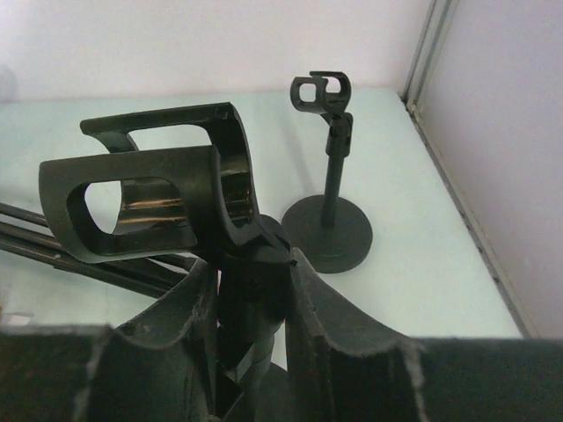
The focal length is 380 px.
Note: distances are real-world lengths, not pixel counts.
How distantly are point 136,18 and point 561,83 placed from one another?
0.56 m

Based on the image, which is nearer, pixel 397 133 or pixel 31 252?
pixel 31 252

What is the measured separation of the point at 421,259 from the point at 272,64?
0.41m

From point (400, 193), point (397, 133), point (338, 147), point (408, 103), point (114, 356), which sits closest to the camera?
point (114, 356)

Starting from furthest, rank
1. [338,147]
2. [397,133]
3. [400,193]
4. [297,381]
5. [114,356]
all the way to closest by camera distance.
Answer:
[397,133]
[400,193]
[338,147]
[297,381]
[114,356]

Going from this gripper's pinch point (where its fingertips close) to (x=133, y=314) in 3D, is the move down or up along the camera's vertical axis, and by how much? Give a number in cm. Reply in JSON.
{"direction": "down", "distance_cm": 9.5}

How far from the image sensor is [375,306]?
417mm

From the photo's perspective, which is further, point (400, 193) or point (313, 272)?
point (400, 193)

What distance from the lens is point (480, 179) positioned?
1.768 feet

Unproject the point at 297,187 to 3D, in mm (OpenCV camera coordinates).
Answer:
(22, -32, 532)

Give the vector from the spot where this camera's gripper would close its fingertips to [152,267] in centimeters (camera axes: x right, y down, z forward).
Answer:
(-12.4, 4.2, 23.8)

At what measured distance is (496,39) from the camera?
49.0cm

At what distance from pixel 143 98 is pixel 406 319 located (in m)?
0.56

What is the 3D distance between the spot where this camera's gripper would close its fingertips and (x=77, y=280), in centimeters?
36.0

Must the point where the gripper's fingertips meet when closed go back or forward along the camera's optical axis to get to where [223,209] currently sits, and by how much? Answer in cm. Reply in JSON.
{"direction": "back", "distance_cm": 5.0}

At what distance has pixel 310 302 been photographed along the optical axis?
9.2 cm

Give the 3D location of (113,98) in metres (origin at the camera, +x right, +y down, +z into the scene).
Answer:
(-0.304, -0.204, 0.664)

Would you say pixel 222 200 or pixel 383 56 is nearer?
pixel 222 200

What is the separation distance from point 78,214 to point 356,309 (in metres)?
0.08

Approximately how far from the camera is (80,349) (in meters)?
0.03

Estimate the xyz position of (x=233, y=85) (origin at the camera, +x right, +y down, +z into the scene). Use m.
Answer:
(-0.087, -0.224, 0.674)

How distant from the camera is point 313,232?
1.510ft

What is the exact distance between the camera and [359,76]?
0.69 metres

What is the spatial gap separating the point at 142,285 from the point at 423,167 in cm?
42.0

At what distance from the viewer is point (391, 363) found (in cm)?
4.1

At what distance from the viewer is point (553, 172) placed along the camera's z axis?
416 millimetres

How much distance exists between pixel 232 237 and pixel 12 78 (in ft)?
2.37
